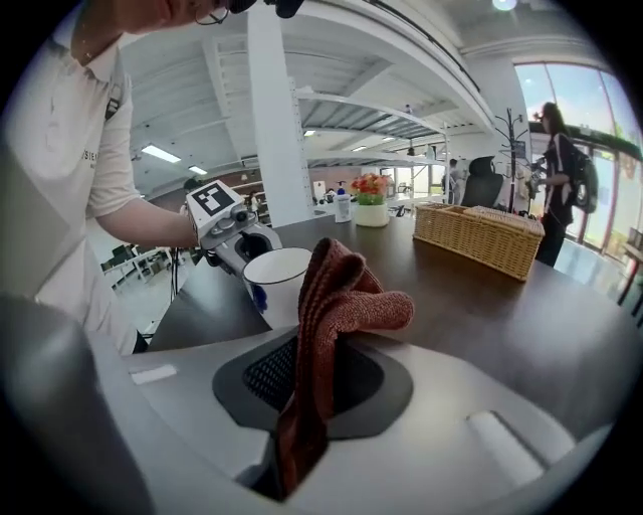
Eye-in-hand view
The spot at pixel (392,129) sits 1.45 metres from the camera.
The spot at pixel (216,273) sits 0.36 metres from the camera.
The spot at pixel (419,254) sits 0.31 metres from the camera.
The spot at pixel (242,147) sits 3.40 metres from the camera.
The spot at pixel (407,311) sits 0.08 metres from the camera.
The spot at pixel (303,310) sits 0.09 metres from the camera.
